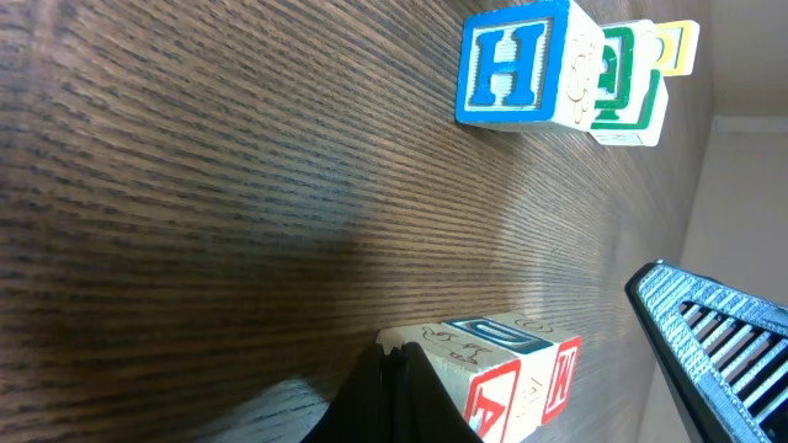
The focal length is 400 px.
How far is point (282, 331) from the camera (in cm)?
8.6
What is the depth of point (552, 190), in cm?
18.7
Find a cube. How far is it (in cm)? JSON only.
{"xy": [532, 43], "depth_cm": 10.1}
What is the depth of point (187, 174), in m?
0.066
